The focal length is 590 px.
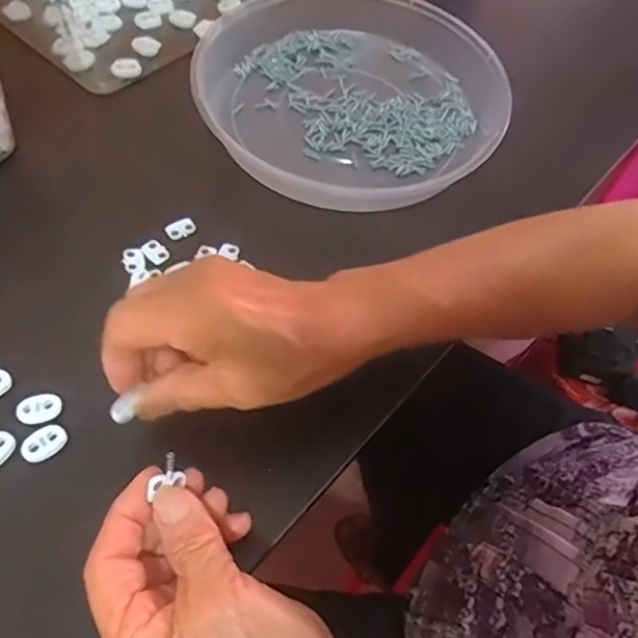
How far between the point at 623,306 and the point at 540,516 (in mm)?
138

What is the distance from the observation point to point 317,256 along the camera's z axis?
434 millimetres

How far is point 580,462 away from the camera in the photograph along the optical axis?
412mm

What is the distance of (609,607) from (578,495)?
10.4cm

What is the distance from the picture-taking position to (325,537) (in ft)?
2.465

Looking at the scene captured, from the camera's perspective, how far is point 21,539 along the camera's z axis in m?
0.391

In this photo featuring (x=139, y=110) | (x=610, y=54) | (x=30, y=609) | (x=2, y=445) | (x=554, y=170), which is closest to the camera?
(x=2, y=445)

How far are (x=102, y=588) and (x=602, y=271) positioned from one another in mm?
282

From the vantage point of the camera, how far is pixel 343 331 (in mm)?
268

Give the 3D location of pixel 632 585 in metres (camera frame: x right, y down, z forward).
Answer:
(0.139, 0.118, 0.261)

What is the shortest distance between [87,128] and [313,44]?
20.6 cm

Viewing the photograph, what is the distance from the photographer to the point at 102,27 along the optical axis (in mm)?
502

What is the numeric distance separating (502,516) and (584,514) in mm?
61

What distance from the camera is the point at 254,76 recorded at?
489 mm

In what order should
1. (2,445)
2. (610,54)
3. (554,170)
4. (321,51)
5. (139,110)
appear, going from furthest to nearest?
(554,170) → (610,54) → (321,51) → (139,110) → (2,445)

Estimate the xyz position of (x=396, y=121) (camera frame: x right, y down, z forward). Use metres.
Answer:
(0.061, -0.157, 0.468)

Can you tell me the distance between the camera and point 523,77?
85.9 centimetres

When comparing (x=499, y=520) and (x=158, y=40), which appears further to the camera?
(x=158, y=40)

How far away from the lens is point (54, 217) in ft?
1.428

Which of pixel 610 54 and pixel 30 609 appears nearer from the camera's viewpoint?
pixel 30 609

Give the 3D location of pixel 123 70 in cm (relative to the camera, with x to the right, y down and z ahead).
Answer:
(-15.6, -19.9, 47.0)

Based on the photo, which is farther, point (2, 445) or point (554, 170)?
point (554, 170)

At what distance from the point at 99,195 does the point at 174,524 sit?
0.288 m
